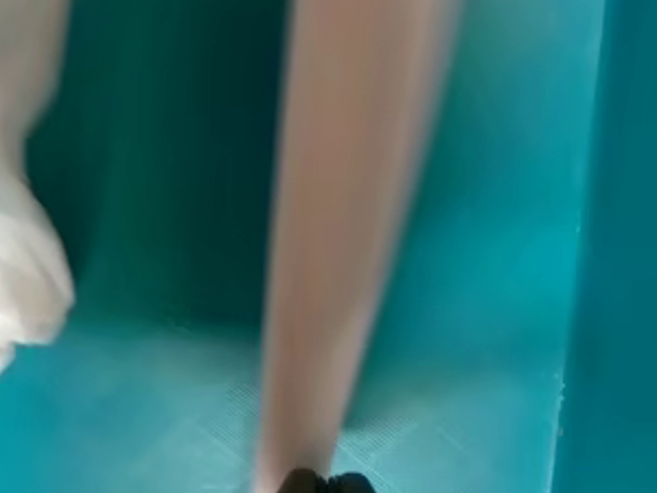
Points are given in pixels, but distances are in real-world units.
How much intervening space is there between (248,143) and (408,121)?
0.021 metres

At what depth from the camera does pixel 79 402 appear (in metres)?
0.107

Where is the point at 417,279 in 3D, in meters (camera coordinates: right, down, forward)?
(0.012, 0.005, 0.100)

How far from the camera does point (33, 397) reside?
10.7 cm

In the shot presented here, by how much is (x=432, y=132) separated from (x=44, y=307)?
0.057m

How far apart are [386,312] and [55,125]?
0.169 ft

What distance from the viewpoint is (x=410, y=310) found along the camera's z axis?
101mm

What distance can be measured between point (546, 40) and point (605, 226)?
0.085ft

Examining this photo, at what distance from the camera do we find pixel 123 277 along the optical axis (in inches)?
3.94

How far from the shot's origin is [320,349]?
103 mm

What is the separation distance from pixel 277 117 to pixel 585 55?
1.57 inches

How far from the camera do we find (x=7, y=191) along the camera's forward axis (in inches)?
3.08

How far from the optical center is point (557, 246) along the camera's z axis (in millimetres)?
98

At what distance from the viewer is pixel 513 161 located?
0.094 m

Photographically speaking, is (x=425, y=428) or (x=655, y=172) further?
(x=425, y=428)

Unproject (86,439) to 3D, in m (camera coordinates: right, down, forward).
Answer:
(-0.037, 0.030, 0.109)

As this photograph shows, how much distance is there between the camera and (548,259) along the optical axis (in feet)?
0.324

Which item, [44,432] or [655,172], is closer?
[655,172]

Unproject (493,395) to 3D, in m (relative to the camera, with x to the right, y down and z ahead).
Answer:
(0.025, 0.022, 0.106)

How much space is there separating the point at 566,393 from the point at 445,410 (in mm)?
18
